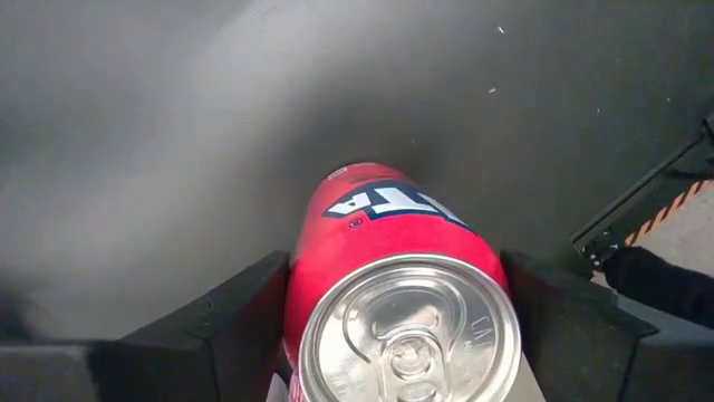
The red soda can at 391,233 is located 2.9 cm from the end effector's fingertips.
